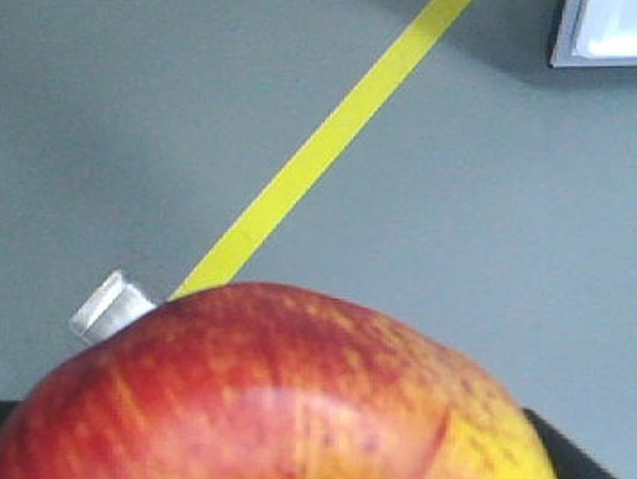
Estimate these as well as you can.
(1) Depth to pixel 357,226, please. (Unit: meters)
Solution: 1.278m
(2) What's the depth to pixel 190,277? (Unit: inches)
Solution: 49.7in
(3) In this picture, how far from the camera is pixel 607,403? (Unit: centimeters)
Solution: 113.3cm
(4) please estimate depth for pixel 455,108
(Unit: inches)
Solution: 53.5in
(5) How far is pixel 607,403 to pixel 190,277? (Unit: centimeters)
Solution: 58.0cm
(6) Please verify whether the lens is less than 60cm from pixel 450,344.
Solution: No
